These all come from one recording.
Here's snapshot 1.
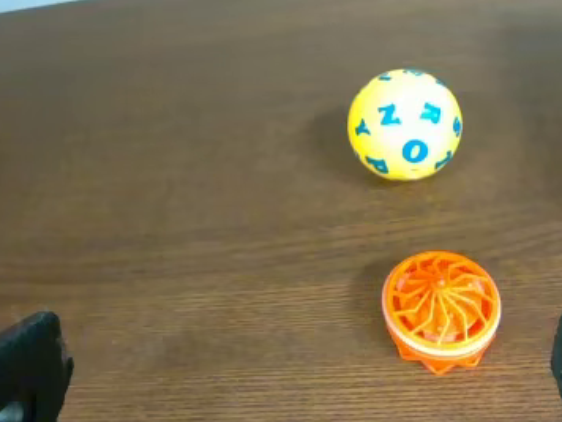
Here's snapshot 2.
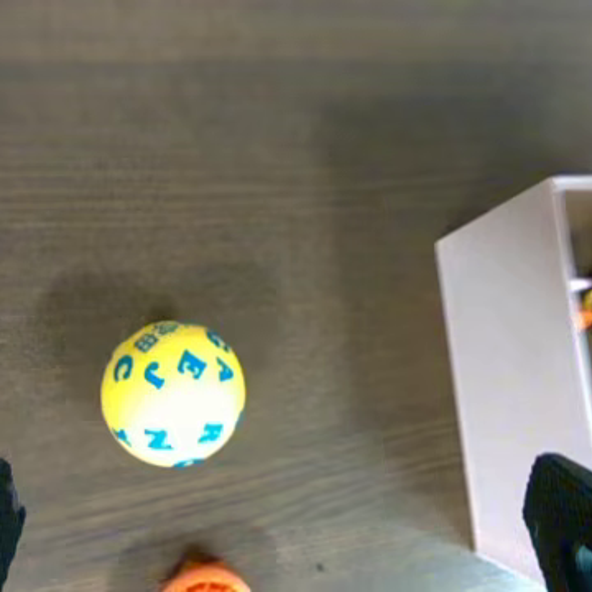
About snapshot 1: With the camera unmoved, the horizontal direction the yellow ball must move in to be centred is left.
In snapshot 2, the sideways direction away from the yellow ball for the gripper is right.
